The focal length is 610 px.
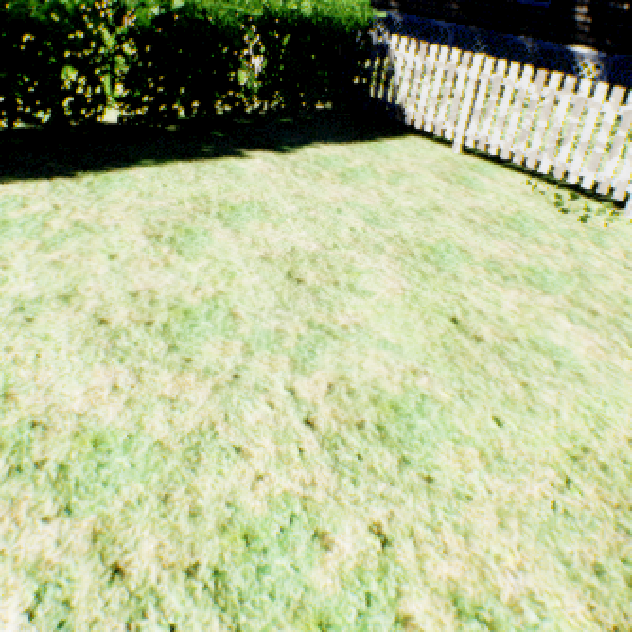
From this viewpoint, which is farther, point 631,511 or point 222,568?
point 631,511

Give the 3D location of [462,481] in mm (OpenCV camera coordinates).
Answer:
(728, 793, 3228)

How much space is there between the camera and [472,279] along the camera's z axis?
5189mm

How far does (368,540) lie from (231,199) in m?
3.93

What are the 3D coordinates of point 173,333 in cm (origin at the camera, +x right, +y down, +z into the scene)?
(-92, 9, 391)

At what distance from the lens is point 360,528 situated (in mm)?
2892

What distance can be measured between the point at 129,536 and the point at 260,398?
3.50ft

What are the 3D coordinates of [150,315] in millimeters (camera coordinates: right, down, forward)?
(-1109, -35, 4048)

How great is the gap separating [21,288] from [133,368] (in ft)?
3.88

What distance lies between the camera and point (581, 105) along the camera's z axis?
7.11 meters

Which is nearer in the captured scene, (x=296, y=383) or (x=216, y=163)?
(x=296, y=383)

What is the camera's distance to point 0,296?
157 inches

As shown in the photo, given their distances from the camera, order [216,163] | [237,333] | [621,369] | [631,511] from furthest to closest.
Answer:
[216,163], [621,369], [237,333], [631,511]

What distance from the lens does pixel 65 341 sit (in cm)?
368

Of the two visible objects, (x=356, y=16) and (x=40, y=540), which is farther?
(x=356, y=16)

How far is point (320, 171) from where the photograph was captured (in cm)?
710

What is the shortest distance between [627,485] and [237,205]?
396cm

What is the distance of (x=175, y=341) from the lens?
384cm

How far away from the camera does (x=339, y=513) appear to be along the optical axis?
2.94m

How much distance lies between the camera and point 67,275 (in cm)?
431

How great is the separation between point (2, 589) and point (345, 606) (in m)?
1.30

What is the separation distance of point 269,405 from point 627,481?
6.31 feet

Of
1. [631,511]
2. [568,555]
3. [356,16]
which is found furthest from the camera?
[356,16]
